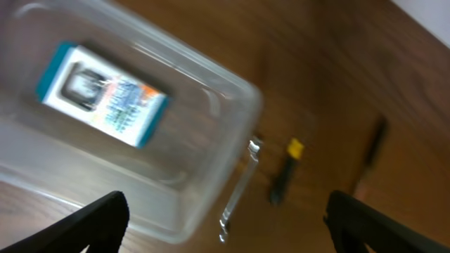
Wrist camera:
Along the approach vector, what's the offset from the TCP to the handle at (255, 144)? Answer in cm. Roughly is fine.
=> 23cm forward.
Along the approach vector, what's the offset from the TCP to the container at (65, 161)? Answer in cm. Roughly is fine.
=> 18cm forward.
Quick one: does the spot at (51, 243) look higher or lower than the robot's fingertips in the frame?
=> The spot at (51, 243) is lower in the frame.
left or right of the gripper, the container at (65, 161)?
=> Looks like left.
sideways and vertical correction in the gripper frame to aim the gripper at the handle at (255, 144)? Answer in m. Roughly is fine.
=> Go 0.05m to the right and 0.10m down.
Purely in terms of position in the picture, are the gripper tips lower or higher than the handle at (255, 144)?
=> The gripper tips are lower in the picture.
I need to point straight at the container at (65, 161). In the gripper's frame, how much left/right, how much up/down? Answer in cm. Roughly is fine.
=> Shift 21cm to the left and 10cm down.
